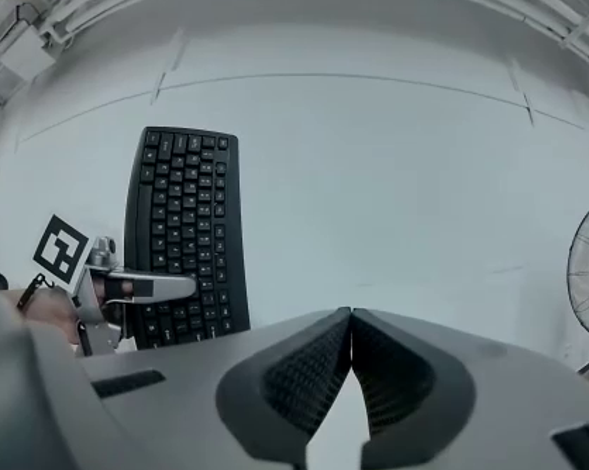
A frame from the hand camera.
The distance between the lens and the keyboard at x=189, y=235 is 277 millimetres.
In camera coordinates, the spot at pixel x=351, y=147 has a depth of 896 millimetres.
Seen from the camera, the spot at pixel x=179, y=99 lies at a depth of 1043 millimetres.
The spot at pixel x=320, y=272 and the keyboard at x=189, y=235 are 684 millimetres apart.
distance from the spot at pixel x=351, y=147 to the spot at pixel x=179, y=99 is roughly 1000 millimetres
